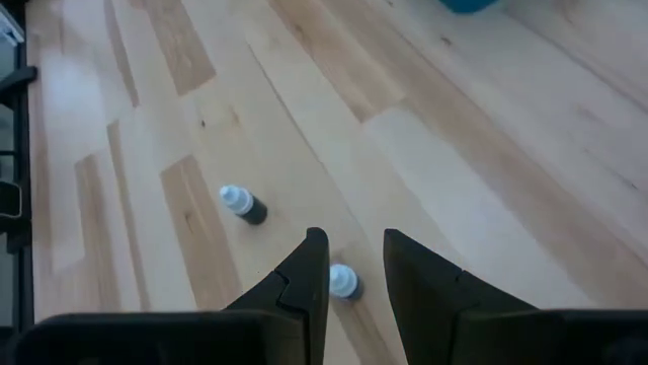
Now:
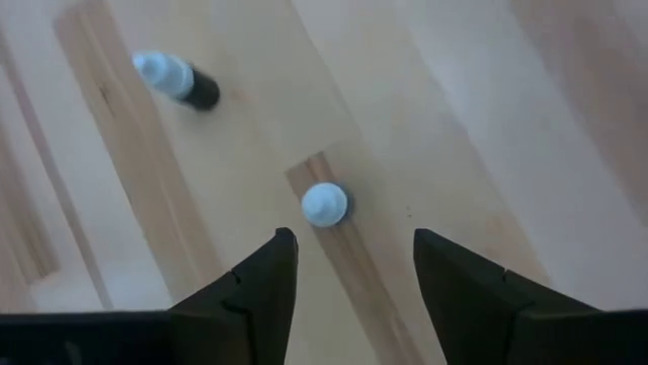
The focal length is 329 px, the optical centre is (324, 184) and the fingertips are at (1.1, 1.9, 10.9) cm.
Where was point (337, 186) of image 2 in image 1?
[350, 268]
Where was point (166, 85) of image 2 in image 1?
[236, 206]
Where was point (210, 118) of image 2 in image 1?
[259, 230]
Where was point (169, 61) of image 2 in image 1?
[241, 191]
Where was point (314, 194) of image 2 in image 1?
[333, 269]
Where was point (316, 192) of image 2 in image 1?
[335, 268]
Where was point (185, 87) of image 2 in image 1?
[247, 207]
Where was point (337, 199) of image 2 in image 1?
[349, 276]
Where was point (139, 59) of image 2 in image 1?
[224, 188]
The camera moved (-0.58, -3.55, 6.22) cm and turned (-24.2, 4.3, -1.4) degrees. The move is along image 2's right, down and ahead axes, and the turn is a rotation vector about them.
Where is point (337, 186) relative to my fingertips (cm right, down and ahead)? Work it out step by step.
Match in image 1: (350, 268)
Lens distortion: small
With the camera's turn undone = (350, 268) rotated by (24.2, -4.3, 1.4) degrees = (324, 127)
Shift in y = 127 − 186 = -59 px
Pixels from centre = 127 − 184 = -57 px
Depth = (focal length × move down − pixels from centre × move ahead) / shift = (329 × (-3.55) − (-57) × 6.22) / (-59) = (-1167.95 − (-354.54)) / (-59) = -813.41 / (-59) = 13.8 cm
Right of the camera = (x − centre x) × depth / focal length = (337 − 324) × 13.8 / 329 = 0.5 cm
Down from the camera = (y − centre y) × depth / focal length = (186 − 184) × 13.8 / 329 = 0.1 cm
Offset = (right, down, depth) − fingertips = (0.5, 0.1, 13.8) − (1.1, 1.9, 10.9) = (-0.6, -1.8, 2.9) cm
Would the fingertips close on that exact spot? no
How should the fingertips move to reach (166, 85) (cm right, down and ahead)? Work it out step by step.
Match in image 1: (236, 206)
Lens distortion: small
With the camera's turn undone = (236, 206) rotated by (24.2, -4.3, 1.4) degrees = (203, 58)
Shift in x = 203 − 166 = 37 px
Pixels from centre = 203 − 324 = -121 px
Depth = (focal length × move right − pixels from centre × move ahead) / shift = (329 × (-0.58) − (-121) × 6.22) / 37 = (-190.82 − (-752.62)) / 37 = 561.8 / 37 = 15.2 cm
Right of the camera = (x − centre x) × depth / focal length = (166 − 324) × 15.2 / 329 = -7.3 cm
Down from the camera = (y − centre y) × depth / focal length = (85 − 184) × 15.2 / 329 = -4.6 cm
Offset = (right, down, depth) − fingertips = (-7.3, -4.6, 15.2) − (1.1, 1.9, 10.9) = (-8.4, -6.5, 4.3) cm
Would the fingertips close on that exact spot? no
